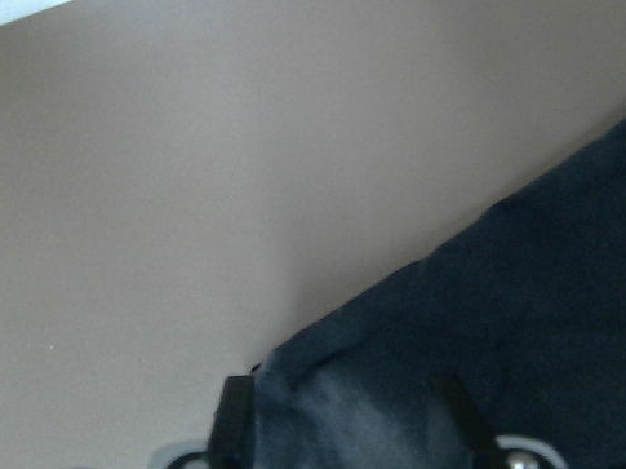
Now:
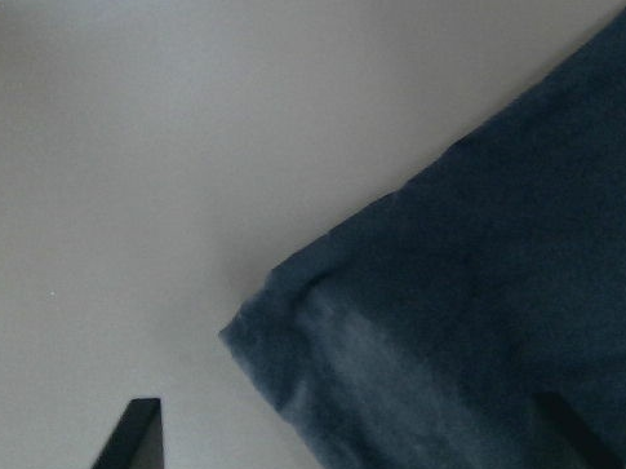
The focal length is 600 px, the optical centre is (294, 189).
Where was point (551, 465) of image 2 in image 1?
on the gripper
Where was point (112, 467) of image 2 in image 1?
on the gripper
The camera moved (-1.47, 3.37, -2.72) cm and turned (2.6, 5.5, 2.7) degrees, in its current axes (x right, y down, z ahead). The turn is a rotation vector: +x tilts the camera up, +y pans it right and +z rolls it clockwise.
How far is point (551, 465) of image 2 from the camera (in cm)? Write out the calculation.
Match in image 1: it moves with the camera, so can't triangulate
Estimated depth: about 11.7 cm
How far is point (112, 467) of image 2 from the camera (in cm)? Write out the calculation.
Match in image 1: it moves with the camera, so can't triangulate
Estimated depth: about 10.6 cm
